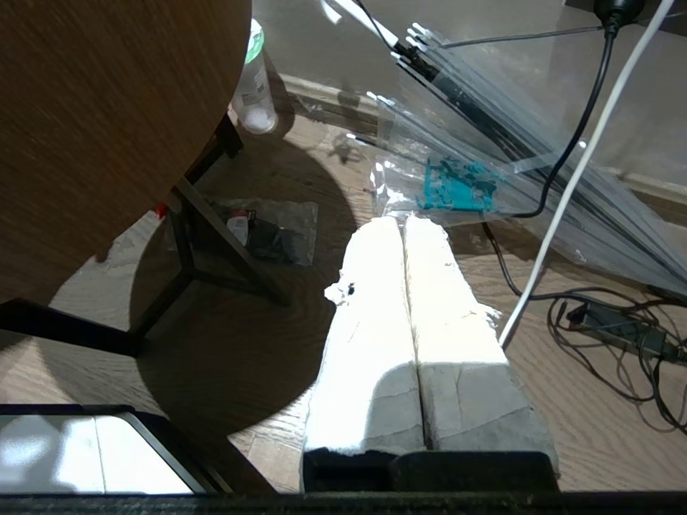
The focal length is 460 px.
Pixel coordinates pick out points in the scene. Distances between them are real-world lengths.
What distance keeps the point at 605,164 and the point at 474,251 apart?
0.219 meters

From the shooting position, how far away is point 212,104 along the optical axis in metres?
0.261

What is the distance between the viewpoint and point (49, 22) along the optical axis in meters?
0.162

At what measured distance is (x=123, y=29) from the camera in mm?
188

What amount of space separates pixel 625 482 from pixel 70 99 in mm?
730

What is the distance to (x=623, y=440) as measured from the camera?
0.603 metres

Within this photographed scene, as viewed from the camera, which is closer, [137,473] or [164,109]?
[164,109]

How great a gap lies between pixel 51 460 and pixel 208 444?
26.1 cm

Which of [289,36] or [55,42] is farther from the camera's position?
[289,36]

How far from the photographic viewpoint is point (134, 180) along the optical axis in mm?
239

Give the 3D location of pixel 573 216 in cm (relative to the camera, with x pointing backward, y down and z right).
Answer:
(-55.8, -5.1, 28.5)

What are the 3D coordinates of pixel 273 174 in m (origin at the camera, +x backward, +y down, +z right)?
(-0.763, -0.136, -0.116)

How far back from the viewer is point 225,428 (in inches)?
25.07

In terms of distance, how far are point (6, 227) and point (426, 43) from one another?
1.357 feet

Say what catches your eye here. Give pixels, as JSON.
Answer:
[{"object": "clear folded umbrella", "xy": [530, 172]}]

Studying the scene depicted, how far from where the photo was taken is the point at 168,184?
0.857ft

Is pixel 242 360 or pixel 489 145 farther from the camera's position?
pixel 242 360

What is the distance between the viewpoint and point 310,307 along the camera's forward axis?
67.7cm
